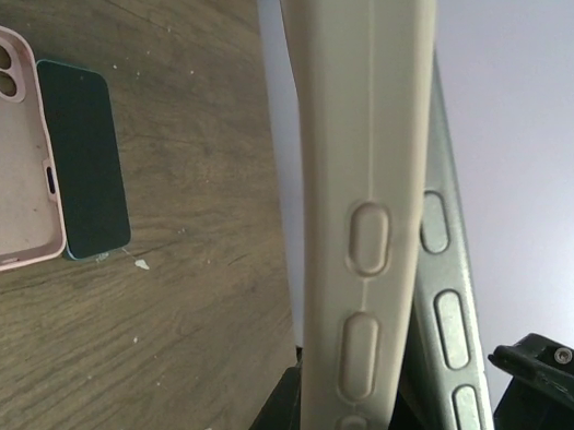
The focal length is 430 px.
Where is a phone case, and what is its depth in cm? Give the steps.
Pixel: (19, 210)
Opposite edges: (21, 36), (21, 265)
Apparent span = 265 - 36 = 229 px
Real span ≈ 15.3 cm
Distance = focal length * real span / apparent span = 430 * 15.3 / 229 = 28.7 cm
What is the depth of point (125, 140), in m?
0.39
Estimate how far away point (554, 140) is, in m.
0.74
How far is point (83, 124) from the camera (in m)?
0.33
